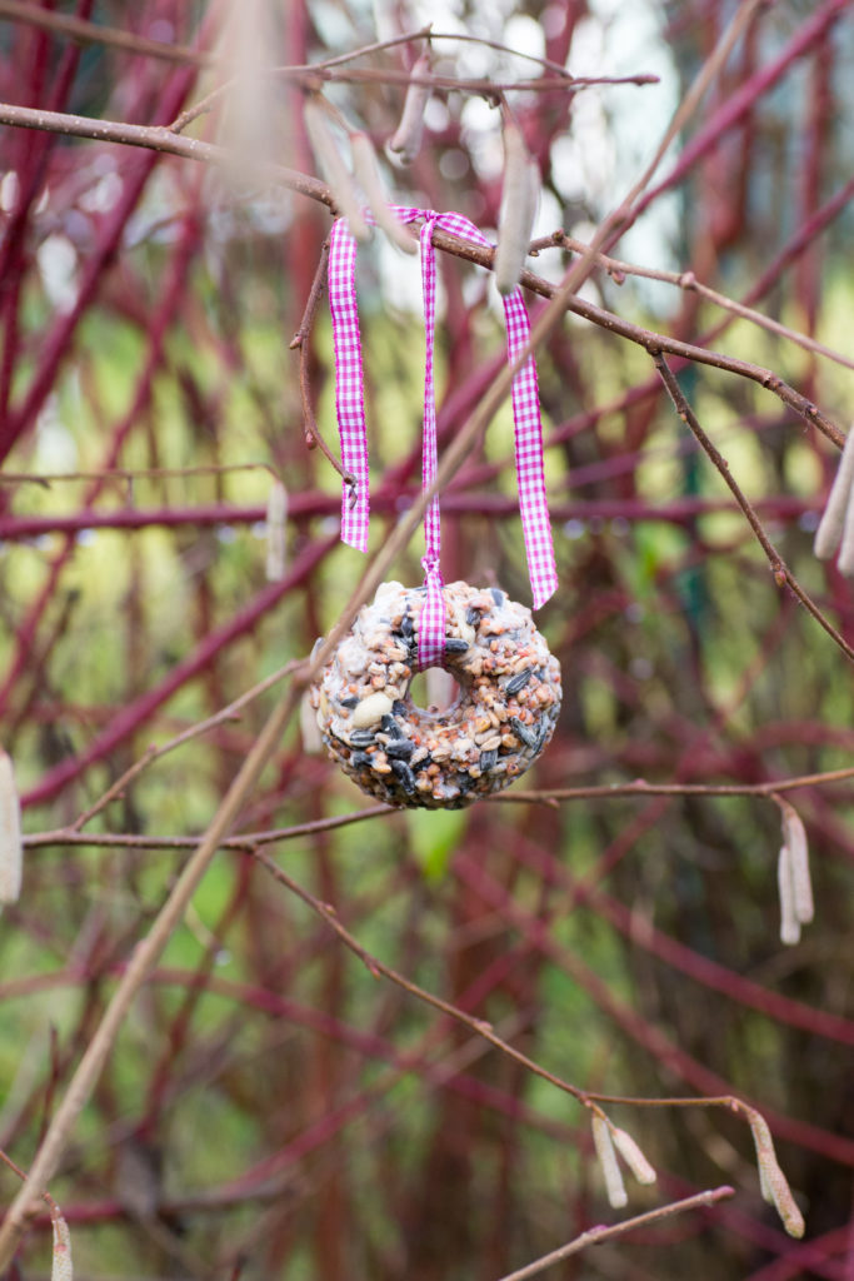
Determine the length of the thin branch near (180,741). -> 90 mm
